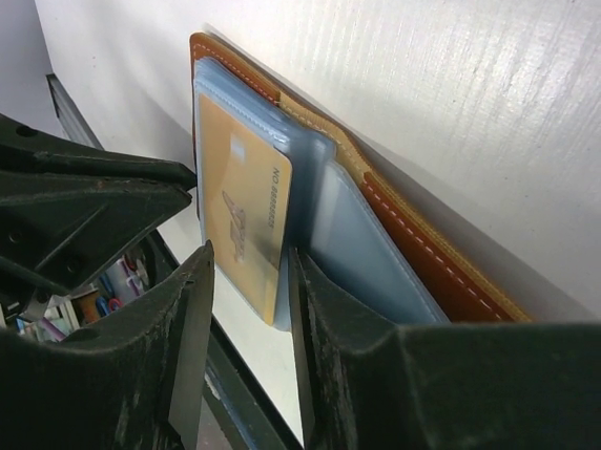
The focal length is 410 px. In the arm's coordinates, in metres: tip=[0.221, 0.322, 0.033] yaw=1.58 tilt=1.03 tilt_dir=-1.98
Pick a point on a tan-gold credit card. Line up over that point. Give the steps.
Tan-gold credit card: at (247, 174)
Where the gripper would land: (259, 251)
Error right in the image ≈ -0.003 m
Error up in the image ≈ 0.031 m
Image right, in the arm's axes = (cos(yaw), sin(yaw)) = (cos(1.58), sin(1.58)) = (-0.009, 1.000)
Image up, in the arm's axes = (-sin(yaw), cos(yaw)) = (-1.000, -0.009)
Move = error right · image right + error up · image up = -0.003 · (-0.009, 1.000) + 0.031 · (-1.000, -0.009) = (-0.031, -0.003) m
Target = tip + move = (0.221, 0.322) + (-0.031, -0.003) = (0.190, 0.319) m
Distance to move = √((-0.031)² + (-0.003)²) = 0.031 m
Lined up before moving (within 0.02 m)? 0.031 ≥ 0.02, so no
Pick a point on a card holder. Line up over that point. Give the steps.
Card holder: at (331, 221)
Where the gripper would land: (259, 251)
Error right in the image ≈ 0.030 m
Error up in the image ≈ 0.027 m
Image right, in the arm's axes = (cos(yaw), sin(yaw)) = (cos(1.58), sin(1.58)) = (-0.009, 1.000)
Image up, in the arm's axes = (-sin(yaw), cos(yaw)) = (-1.000, -0.009)
Move = error right · image right + error up · image up = 0.030 · (-0.009, 1.000) + 0.027 · (-1.000, -0.009) = (-0.027, 0.030) m
Target = tip + move = (0.221, 0.322) + (-0.027, 0.030) = (0.194, 0.352) m
Distance to move = √((-0.027)² + 0.030²) = 0.040 m
Lined up before moving (within 0.02 m)? 0.040 ≥ 0.02, so no
